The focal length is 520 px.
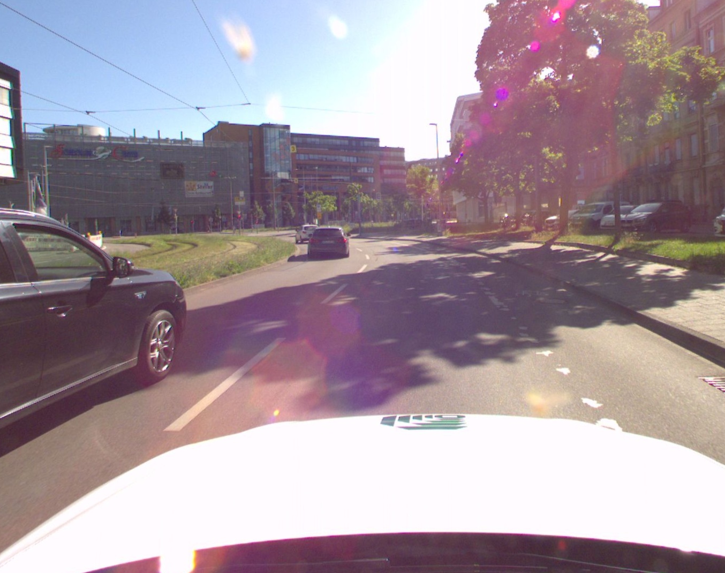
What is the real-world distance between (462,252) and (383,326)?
16829mm

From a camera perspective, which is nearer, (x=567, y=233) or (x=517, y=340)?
(x=517, y=340)

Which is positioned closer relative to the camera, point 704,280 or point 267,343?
point 267,343

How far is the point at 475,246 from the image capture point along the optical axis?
25.6 metres

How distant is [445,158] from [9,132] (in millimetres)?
54404

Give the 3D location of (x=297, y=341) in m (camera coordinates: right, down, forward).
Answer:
(-0.78, 0.67, 6.88)

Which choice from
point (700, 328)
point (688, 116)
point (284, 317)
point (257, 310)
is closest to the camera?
point (700, 328)

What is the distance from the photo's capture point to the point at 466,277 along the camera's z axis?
13354mm

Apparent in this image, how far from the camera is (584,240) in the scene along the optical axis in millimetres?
19357

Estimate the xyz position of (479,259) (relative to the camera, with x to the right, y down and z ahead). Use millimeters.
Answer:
(4507, -1028, 19445)

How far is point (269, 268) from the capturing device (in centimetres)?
1764

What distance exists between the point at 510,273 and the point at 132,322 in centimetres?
1084

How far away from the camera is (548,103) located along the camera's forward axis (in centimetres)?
1681

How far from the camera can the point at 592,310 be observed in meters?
8.10

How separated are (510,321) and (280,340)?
131 inches

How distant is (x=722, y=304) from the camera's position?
22.7 feet

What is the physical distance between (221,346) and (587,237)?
59.4 feet

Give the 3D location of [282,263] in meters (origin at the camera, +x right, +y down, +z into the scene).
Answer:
(-2.86, -0.90, 19.82)

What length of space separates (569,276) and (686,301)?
14.0 ft

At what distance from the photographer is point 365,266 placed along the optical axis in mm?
17516

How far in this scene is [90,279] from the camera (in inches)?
181

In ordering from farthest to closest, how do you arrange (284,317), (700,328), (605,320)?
1. (284,317)
2. (605,320)
3. (700,328)

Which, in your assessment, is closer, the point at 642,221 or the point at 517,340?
the point at 517,340
